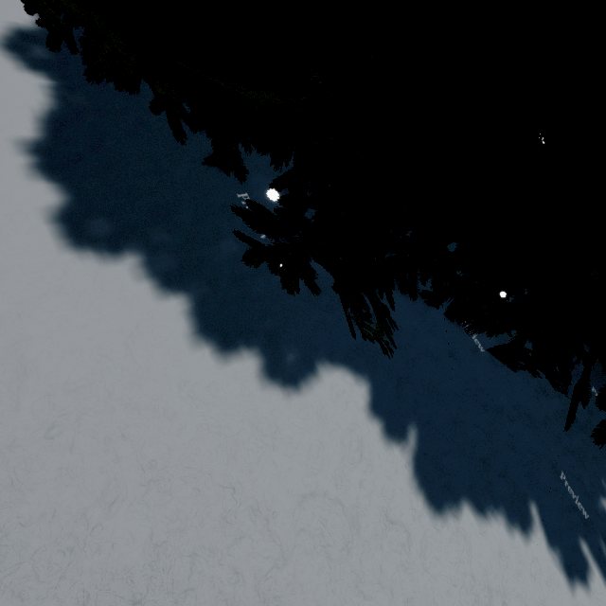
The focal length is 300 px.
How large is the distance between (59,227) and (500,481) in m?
5.27

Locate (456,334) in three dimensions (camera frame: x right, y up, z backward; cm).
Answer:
(224, -46, -441)

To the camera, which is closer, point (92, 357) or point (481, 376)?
point (92, 357)

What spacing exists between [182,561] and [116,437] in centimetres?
91

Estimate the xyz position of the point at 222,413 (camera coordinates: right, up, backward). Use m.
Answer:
(-0.65, -0.89, -2.46)

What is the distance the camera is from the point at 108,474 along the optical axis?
77.8 inches

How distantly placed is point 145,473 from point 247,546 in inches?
35.5

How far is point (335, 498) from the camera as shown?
103 inches

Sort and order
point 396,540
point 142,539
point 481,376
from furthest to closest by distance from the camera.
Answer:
point 481,376, point 396,540, point 142,539

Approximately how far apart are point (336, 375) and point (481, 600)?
2499mm

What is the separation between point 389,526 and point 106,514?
2.30 meters

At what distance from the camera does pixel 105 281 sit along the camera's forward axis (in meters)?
2.43

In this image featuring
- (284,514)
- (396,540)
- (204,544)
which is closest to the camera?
(204,544)

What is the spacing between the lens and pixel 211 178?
11.0 feet

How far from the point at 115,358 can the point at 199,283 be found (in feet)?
3.02

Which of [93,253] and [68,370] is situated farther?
[93,253]

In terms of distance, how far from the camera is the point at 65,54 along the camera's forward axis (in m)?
3.11

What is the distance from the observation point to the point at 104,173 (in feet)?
9.15

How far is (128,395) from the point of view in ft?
7.20

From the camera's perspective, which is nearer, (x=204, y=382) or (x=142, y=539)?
(x=142, y=539)

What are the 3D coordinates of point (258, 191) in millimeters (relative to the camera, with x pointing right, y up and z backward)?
(-538, 1331, -3625)

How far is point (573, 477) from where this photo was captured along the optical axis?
4375mm

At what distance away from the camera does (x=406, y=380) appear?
3.56m
